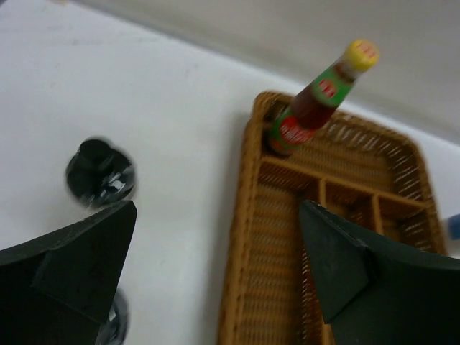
**Question:** Along the approach direction, how far must the gripper still advance to reach the yellow cap?
**Answer:** 18.5cm

**Question:** What is the lateral distance, with direction, from the gripper tips to the yellow cap?
**Answer:** right 14.0cm

